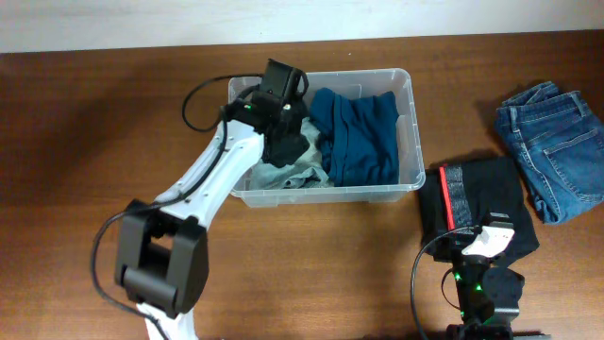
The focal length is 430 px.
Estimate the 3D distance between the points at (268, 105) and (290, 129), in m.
0.135
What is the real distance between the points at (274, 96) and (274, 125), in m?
0.062
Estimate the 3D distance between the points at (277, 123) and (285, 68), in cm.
9.0
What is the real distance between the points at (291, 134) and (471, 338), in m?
0.442
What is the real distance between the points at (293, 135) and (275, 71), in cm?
16.6
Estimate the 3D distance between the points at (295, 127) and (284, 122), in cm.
14.0
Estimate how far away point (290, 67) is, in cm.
65.0
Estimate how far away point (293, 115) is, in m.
0.782
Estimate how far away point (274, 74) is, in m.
0.650
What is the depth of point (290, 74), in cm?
66.3
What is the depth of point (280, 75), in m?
0.648
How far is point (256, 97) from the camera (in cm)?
66.1
